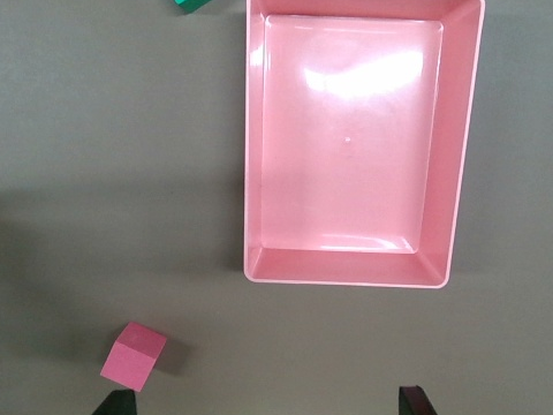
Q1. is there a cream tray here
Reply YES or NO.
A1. NO

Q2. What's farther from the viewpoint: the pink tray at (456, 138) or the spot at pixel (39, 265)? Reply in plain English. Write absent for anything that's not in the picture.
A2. From the camera's viewpoint, the farther of the pink tray at (456, 138) and the spot at pixel (39, 265) is the spot at pixel (39, 265).

